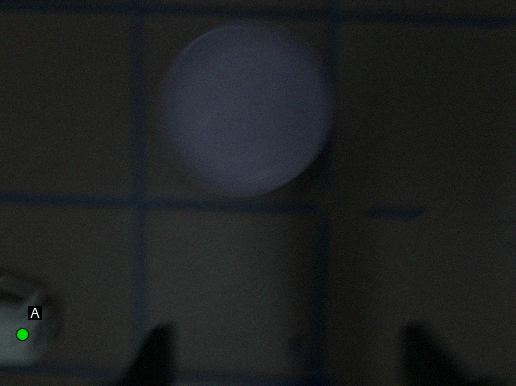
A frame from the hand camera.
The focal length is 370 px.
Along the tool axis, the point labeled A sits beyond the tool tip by 27.2 centimeters.
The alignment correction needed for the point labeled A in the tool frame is 29.7 centimeters left and 14.0 centimeters down.
